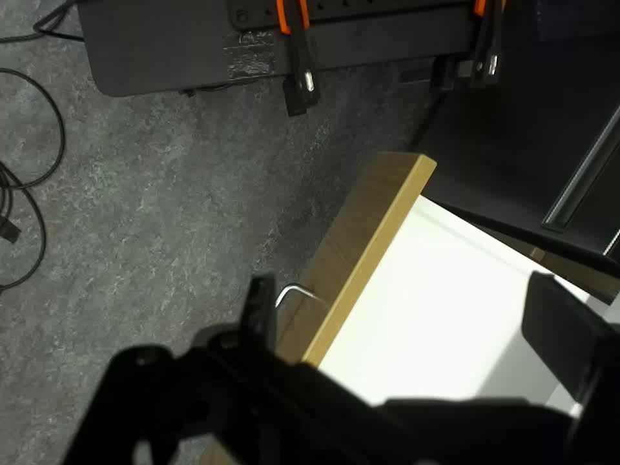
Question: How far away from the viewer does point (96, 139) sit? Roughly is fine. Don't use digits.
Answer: one thousand one hundred sixty-two millimetres

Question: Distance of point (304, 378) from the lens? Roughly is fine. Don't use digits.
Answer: ninety-four millimetres

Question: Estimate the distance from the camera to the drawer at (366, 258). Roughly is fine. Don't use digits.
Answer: four hundred twenty-seven millimetres

